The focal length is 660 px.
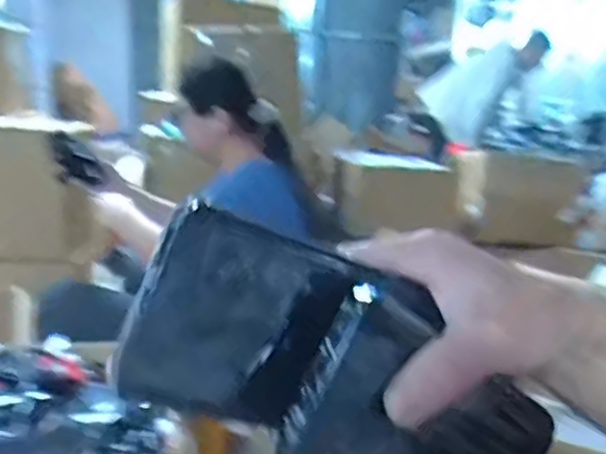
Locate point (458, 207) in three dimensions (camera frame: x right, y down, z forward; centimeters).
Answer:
(63.0, -7.9, 266.7)

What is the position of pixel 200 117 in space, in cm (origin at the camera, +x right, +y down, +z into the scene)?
(-23.3, -24.8, 153.4)

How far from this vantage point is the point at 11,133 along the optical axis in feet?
6.581

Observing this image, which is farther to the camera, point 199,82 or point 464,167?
point 464,167

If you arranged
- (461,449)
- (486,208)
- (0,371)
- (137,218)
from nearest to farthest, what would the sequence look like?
(461,449), (0,371), (137,218), (486,208)

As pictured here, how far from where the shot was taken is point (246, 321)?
28.7 centimetres

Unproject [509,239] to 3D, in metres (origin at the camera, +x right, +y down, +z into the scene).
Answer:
(0.893, 0.056, 2.834)

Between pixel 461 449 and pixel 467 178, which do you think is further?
pixel 467 178

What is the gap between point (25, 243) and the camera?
210.5cm

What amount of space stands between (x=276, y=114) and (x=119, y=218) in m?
0.423

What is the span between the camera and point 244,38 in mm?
2267

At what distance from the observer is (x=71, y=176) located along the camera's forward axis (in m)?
1.685

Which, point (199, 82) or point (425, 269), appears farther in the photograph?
point (199, 82)

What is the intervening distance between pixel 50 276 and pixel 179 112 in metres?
0.900

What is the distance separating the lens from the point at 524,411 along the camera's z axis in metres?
0.354

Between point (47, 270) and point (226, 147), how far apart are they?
919mm

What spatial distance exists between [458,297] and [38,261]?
6.589 ft

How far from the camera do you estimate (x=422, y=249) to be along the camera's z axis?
13.54 inches

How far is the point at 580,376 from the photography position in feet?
1.185

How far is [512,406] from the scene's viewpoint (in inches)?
13.52

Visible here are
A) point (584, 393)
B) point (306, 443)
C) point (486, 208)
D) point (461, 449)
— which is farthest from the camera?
point (486, 208)

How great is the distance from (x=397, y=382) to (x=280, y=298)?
0.065m

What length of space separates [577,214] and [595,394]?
252.7cm
